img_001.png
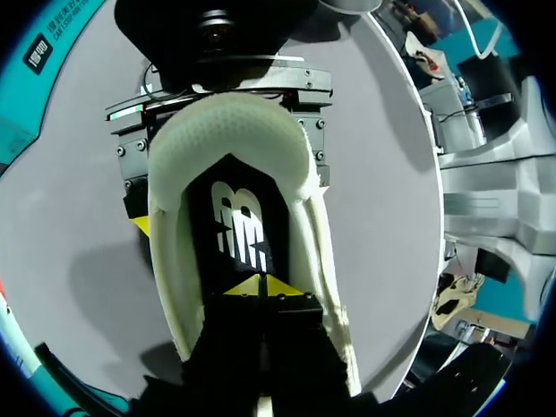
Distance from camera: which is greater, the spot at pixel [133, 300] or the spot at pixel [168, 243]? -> the spot at pixel [133, 300]
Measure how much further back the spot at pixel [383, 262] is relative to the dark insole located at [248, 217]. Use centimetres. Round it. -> 10 centimetres
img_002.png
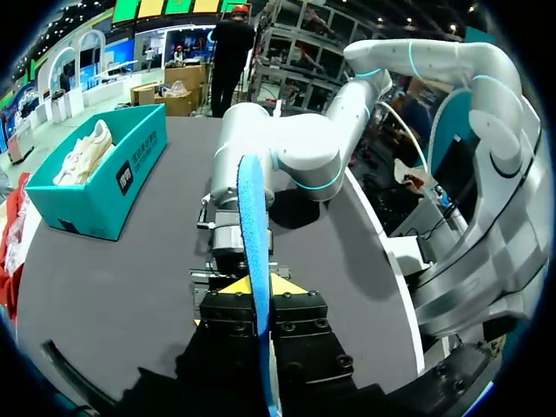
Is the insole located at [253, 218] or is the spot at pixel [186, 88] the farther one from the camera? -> the spot at pixel [186, 88]
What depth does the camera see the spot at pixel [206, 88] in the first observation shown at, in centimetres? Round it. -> 8 centimetres
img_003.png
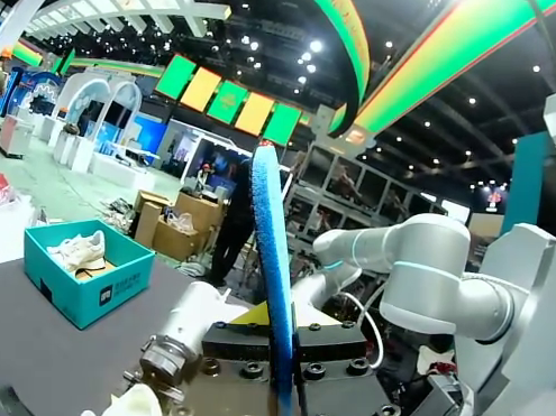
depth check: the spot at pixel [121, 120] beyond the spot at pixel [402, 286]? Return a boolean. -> true
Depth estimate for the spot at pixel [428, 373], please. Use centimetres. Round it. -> 130 centimetres
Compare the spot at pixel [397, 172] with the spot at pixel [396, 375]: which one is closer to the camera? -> the spot at pixel [396, 375]
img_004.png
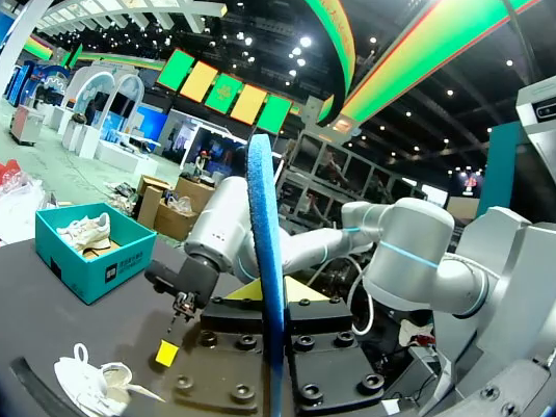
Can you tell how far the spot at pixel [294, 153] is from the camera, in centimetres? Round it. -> 223 centimetres
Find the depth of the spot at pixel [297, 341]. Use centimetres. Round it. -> 7 centimetres
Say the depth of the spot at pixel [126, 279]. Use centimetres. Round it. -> 57 centimetres
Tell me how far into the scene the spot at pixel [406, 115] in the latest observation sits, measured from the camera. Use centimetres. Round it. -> 562 centimetres
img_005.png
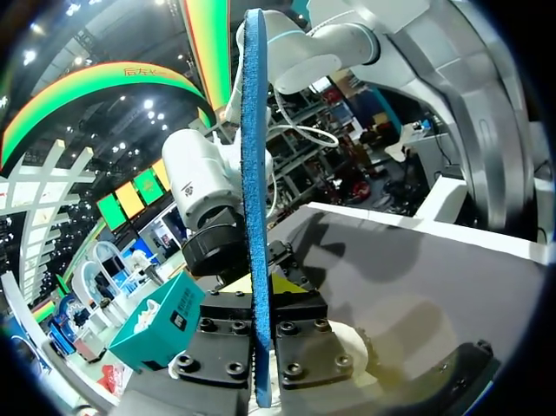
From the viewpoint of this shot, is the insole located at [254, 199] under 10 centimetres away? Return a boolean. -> true
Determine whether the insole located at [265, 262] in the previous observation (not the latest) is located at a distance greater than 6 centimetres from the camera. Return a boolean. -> true
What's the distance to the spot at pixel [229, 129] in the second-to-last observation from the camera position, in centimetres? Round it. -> 673 centimetres
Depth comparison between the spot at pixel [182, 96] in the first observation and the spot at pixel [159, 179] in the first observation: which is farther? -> the spot at pixel [182, 96] in the first observation
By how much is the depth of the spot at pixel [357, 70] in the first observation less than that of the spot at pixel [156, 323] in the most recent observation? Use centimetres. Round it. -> 13 centimetres
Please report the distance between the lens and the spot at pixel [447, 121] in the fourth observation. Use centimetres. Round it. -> 472 centimetres
